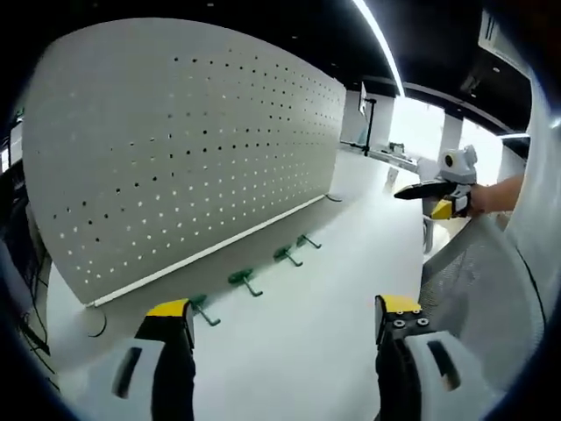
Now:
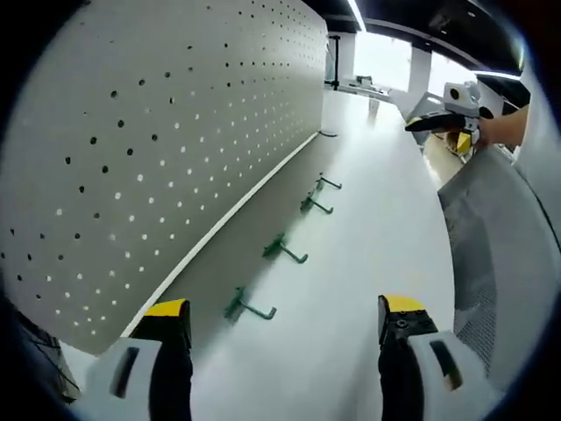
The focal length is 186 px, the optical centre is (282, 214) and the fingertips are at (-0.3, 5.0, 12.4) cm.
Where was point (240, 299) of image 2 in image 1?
[198, 304]
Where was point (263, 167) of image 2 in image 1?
[256, 217]
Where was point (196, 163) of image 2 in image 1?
[199, 200]
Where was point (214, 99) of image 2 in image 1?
[221, 155]
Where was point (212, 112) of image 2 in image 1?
[218, 165]
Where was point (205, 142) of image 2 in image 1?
[208, 186]
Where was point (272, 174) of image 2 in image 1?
[263, 226]
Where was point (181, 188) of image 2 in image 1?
[183, 214]
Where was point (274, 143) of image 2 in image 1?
[272, 198]
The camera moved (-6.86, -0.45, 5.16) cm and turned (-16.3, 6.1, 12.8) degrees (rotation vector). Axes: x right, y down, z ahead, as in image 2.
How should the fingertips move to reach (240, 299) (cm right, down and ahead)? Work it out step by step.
In image 1: (198, 304)
Lens distortion: too large to triangulate
Depth by eye ≈ 17.8 cm
Right of the camera ≈ -4.5 cm
Down from the camera ≈ 9.0 cm
From the fingertips = (right, down, depth) − fingertips = (-4.5, 9.0, 17.8) − (-0.3, 5.0, 12.4) = (-4.2, 4.0, 5.4) cm
Would the fingertips close on that exact spot? no
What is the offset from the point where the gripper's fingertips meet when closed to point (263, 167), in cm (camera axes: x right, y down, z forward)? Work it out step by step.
In image 1: (256, 217)
Lens distortion: small
With the camera's turn undone = (256, 217) rotated by (16.3, -6.1, -12.8) degrees = (230, 171)
Shift in x = 230 − 263 = -33 px
Pixels from centre = 230 − 282 = -52 px
Depth = (focal length × move right − pixels from centre × move ahead) ÷ shift = (186 × (-6.86) − (-52) × 5.16) ÷ (-33) = (-1275.96 − (-268.32)) ÷ (-33) = -1007.64 ÷ (-33) = 30.5 cm
Right of the camera ≈ -3.3 cm
Down from the camera ≈ -7.8 cm
From the fingertips = (right, down, depth) − fingertips = (-3.3, -7.8, 30.5) − (-0.3, 5.0, 12.4) = (-3.0, -12.8, 18.1) cm
Would the fingertips close on that exact spot? no
